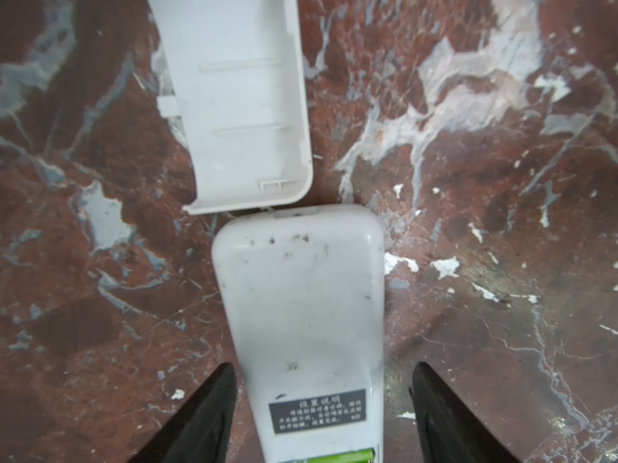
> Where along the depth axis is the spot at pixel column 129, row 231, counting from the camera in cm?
Roughly 9.2 cm.
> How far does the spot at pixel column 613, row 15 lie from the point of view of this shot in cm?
Estimated at 7.2 cm.
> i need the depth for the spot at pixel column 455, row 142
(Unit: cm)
Depth: 8.4 cm.
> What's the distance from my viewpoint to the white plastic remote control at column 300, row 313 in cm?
8.5 cm or so.
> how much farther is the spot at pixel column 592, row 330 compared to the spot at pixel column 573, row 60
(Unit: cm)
4.2 cm farther.
